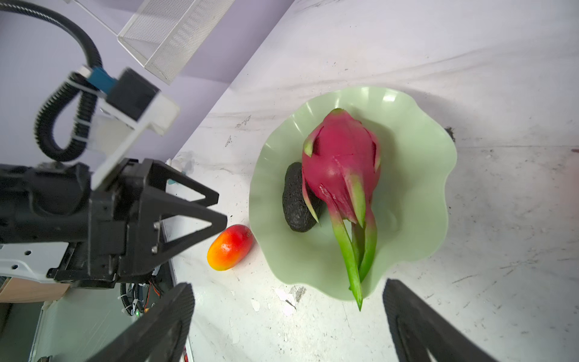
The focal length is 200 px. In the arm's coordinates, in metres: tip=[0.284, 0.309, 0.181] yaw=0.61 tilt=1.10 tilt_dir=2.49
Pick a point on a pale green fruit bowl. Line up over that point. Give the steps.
Pale green fruit bowl: at (304, 259)
Spot straight below the gripper: (348, 298)
Offset right in the picture: about -0.047 m
Offset up in the picture: about 0.035 m
Picture right, in the arm's axes = (cos(yaw), sin(yaw)) = (cos(0.61), sin(0.61)) = (0.820, 0.573)
Picture up, in the arm's axes = (-sin(yaw), cos(yaw)) = (-0.573, 0.820)
Move = offset right * picture right + offset up * picture up = -0.047 * (0.820, 0.573) + 0.035 * (-0.573, 0.820) = (-0.059, 0.002) m
Target = tip + move = (0.284, 0.309) + (-0.059, 0.002) = (0.225, 0.311) m
Distance to move = sqrt((-0.059)^2 + 0.002^2) = 0.059 m
Lined up to begin with (within 0.02 m)? 0.059 >= 0.02, so no
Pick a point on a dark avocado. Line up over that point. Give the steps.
Dark avocado: at (300, 220)
Spot straight below the gripper: (348, 298)
Offset right in the picture: about -0.048 m
Offset up in the picture: about 0.076 m
Picture right, in the arm's axes = (cos(yaw), sin(yaw)) = (cos(0.61), sin(0.61)) = (0.820, 0.573)
Picture up, in the arm's axes = (-sin(yaw), cos(yaw)) = (-0.573, 0.820)
Move = offset right * picture right + offset up * picture up = -0.048 * (0.820, 0.573) + 0.076 * (-0.573, 0.820) = (-0.083, 0.035) m
Target = tip + move = (0.284, 0.309) + (-0.083, 0.035) = (0.201, 0.344) m
Distance to move = sqrt((-0.083)^2 + 0.035^2) = 0.090 m
Lined up to begin with (within 0.02 m)? 0.090 >= 0.02, so no
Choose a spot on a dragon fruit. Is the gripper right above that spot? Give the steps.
Dragon fruit: at (340, 155)
Spot straight below the gripper: (348, 298)
Offset right in the picture: about 0.022 m (measured parallel to the ground, though from here the point appears left of the landing spot)
Offset up in the picture: about 0.109 m
Picture right, in the arm's axes = (cos(yaw), sin(yaw)) = (cos(0.61), sin(0.61)) = (0.820, 0.573)
Picture up, in the arm's axes = (-sin(yaw), cos(yaw)) = (-0.573, 0.820)
Move = offset right * picture right + offset up * picture up = 0.022 * (0.820, 0.573) + 0.109 * (-0.573, 0.820) = (-0.044, 0.102) m
Target = tip + move = (0.284, 0.309) + (-0.044, 0.102) = (0.240, 0.411) m
Distance to move = sqrt((-0.044)^2 + 0.102^2) = 0.111 m
Lined up (within 0.02 m)? 0.111 >= 0.02, so no
